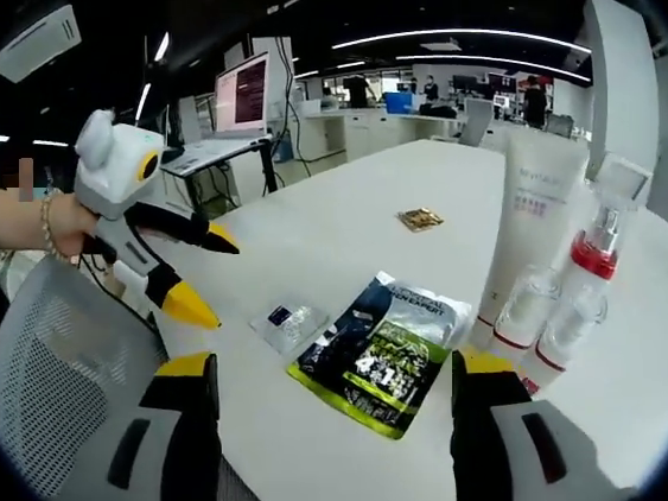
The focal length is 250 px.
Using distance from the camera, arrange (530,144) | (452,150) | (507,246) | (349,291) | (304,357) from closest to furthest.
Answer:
(530,144), (507,246), (304,357), (349,291), (452,150)

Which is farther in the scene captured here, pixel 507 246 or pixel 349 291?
pixel 349 291

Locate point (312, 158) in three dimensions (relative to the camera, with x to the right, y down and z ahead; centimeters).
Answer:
(-32.9, -141.2, 367.2)

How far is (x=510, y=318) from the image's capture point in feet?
0.363

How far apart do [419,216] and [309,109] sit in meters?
3.529

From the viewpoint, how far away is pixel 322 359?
213 millimetres

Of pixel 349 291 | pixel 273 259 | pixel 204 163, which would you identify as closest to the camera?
pixel 349 291

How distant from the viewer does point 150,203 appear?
0.637 feet

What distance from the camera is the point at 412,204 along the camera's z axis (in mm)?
464

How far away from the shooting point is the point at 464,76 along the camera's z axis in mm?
3672

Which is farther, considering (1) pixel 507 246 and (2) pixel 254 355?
(2) pixel 254 355

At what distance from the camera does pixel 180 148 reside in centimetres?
67.4

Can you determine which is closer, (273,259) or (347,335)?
(347,335)

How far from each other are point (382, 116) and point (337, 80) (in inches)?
119.24

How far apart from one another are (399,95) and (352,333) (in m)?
2.900

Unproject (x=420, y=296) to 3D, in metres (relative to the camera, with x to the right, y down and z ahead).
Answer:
(0.096, 0.051, 0.263)

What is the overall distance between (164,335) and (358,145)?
2.951 metres

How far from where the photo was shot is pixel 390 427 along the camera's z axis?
151mm

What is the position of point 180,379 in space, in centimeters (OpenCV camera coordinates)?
(-6.1, 5.1, 7.7)

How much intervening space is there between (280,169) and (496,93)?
4274 millimetres

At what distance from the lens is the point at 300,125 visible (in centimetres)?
336.0

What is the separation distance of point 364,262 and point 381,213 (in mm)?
150

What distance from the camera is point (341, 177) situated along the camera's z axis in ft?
2.129
